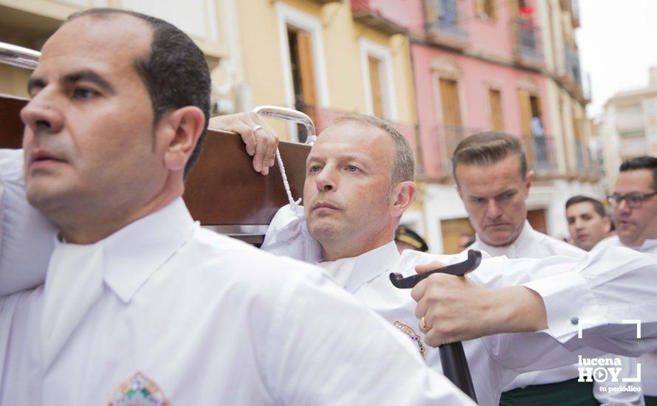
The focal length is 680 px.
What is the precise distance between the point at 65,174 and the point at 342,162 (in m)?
1.17

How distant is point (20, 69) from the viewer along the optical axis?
580cm

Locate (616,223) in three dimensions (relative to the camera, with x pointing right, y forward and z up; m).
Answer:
(1.76, 4.13, -0.12)

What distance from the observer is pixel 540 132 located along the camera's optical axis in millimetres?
16688

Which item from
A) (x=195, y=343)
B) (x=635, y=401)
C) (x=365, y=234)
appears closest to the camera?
(x=195, y=343)

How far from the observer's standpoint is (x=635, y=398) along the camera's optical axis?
9.14 feet

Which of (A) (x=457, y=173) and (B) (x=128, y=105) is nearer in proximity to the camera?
(B) (x=128, y=105)

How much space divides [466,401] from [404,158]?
1.34m

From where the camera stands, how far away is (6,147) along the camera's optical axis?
53.9 inches

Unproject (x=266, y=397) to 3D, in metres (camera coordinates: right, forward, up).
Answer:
(-0.11, 1.17, -0.34)

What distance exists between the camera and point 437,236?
12898 millimetres

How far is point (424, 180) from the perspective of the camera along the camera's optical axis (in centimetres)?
1289

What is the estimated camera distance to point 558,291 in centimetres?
175

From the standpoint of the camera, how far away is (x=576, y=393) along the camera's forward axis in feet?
9.56

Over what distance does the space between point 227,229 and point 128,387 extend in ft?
2.58

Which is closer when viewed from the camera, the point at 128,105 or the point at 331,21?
the point at 128,105

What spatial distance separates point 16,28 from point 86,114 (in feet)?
18.5

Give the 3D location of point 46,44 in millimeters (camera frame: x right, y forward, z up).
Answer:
(-513, 1230, 288)

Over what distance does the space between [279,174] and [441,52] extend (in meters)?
12.4

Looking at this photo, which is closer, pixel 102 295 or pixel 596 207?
pixel 102 295

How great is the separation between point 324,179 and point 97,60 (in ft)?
3.35

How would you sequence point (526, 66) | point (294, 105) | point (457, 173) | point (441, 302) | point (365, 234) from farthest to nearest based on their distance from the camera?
point (526, 66) → point (294, 105) → point (457, 173) → point (365, 234) → point (441, 302)

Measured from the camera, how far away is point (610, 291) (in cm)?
182
